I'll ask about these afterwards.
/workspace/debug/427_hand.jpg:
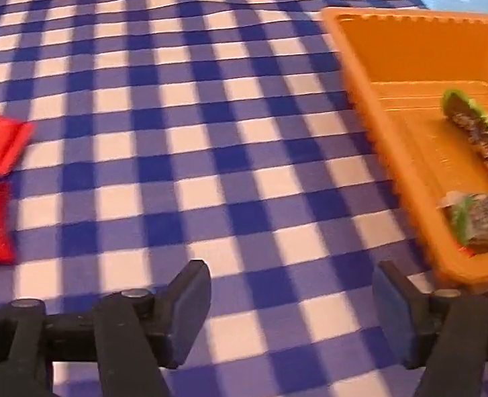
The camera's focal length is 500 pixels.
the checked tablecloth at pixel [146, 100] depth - 40.5 centimetres
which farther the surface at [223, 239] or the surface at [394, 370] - the surface at [223, 239]
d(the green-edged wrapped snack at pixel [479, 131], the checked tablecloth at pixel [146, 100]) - 27.2 centimetres
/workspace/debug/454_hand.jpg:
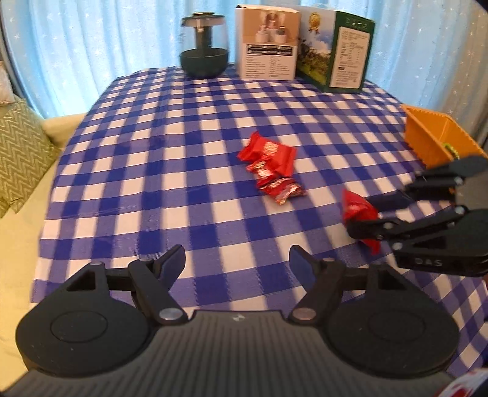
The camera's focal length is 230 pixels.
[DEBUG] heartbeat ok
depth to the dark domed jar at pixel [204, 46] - 46.6 centimetres
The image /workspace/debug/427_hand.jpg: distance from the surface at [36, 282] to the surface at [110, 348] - 23.3 centimetres
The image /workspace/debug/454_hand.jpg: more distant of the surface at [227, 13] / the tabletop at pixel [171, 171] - the surface at [227, 13]
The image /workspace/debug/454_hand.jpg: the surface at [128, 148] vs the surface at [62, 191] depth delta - 6.3 centimetres
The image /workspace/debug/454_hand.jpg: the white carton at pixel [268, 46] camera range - 44.0 centimetres
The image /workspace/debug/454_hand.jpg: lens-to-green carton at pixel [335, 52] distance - 39.2 centimetres
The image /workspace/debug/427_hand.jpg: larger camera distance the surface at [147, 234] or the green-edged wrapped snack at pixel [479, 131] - the green-edged wrapped snack at pixel [479, 131]
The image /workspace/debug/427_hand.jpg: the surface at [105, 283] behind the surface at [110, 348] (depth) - 21.0 centimetres
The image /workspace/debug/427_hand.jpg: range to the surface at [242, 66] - 44.2 centimetres
